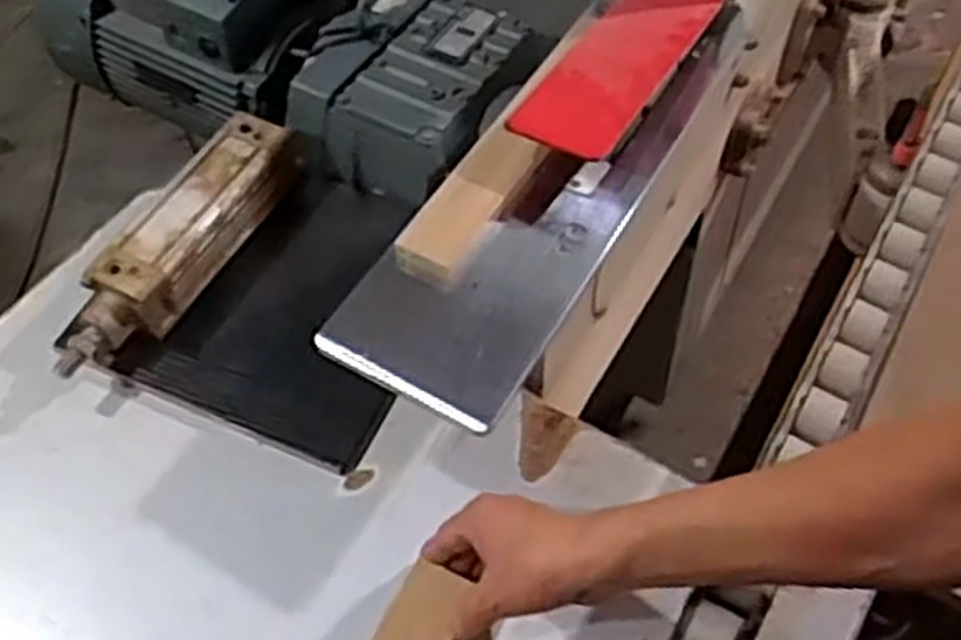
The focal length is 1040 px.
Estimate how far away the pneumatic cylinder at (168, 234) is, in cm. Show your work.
Edge pixels: (279, 125), (61, 376)
Physical size ~ 27.9 cm
Size in the image = sqrt((279 - 61)**2 + (376 - 125)**2) = 332 px
Depth = focal length * physical size / size in the image = 1040 * 27.9 / 332 = 87.4 cm
